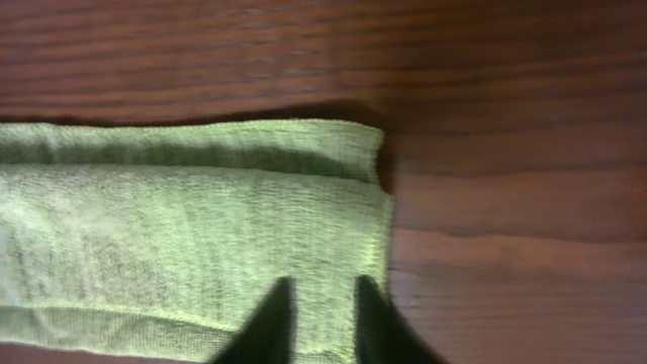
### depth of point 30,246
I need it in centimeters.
About 15.7 cm.

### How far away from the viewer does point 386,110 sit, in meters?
Looks like 0.129 m.

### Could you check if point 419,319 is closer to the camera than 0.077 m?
no

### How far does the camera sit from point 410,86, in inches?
It's 4.9 in away.

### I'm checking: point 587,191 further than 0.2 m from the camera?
no

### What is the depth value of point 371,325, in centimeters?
Depth: 7.3 cm.

